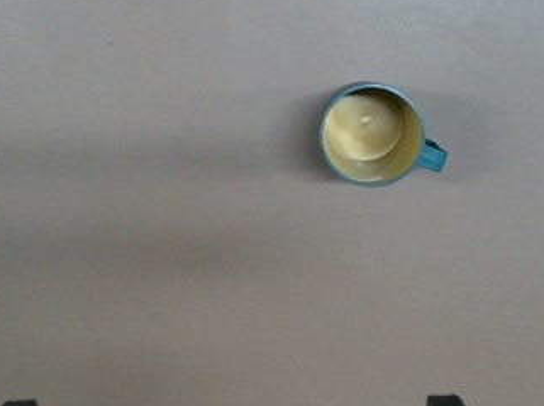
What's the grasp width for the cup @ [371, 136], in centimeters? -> 9
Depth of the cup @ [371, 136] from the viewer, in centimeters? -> 61
